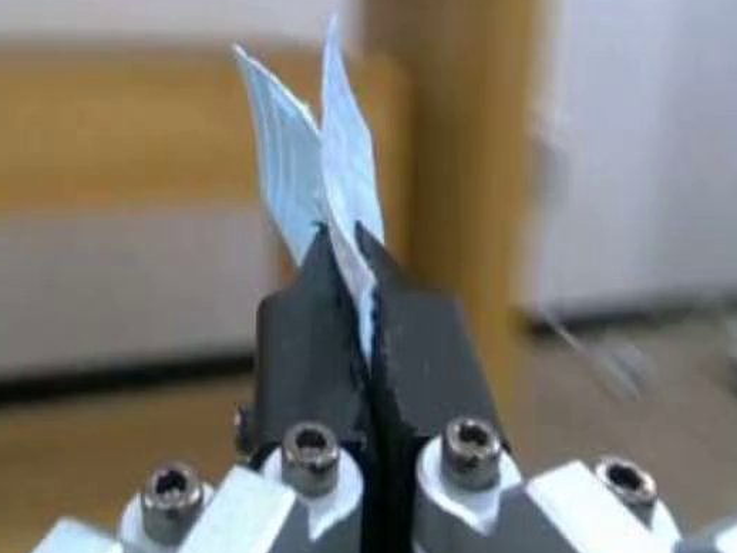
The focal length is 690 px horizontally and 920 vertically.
So how far away from us is pixel column 712, row 265 in this picture?
Options: 389.0 cm | 178.6 cm | 1845.8 cm | 847.3 cm

178.6 cm

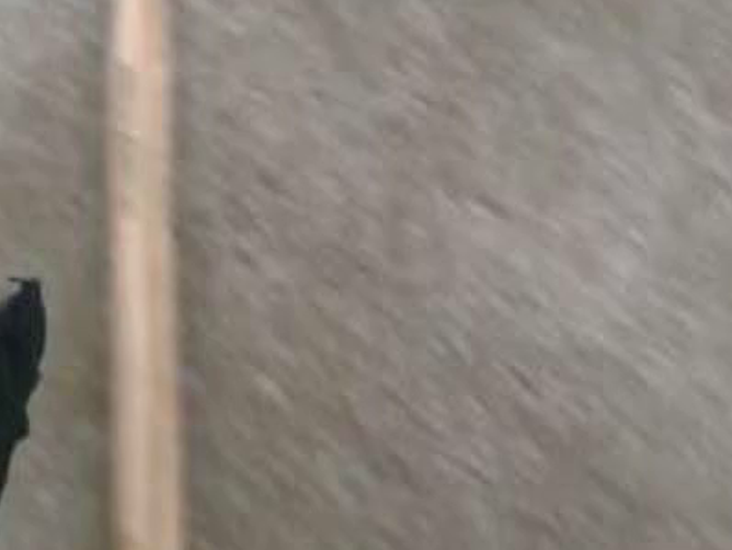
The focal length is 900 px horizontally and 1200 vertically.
So how far away from us is pixel column 685, row 46 in this picture?
Options: 29.5 cm | 62.0 cm

29.5 cm

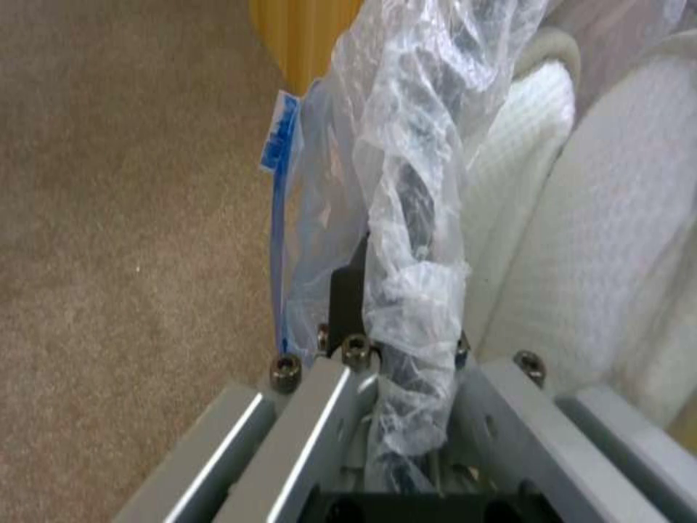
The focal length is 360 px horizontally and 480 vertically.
So how far away from us is the plastic liner @ column 414, row 240 in this picture?
Options: 30.2 cm | 10.2 cm | 21.1 cm | 14.7 cm

10.2 cm

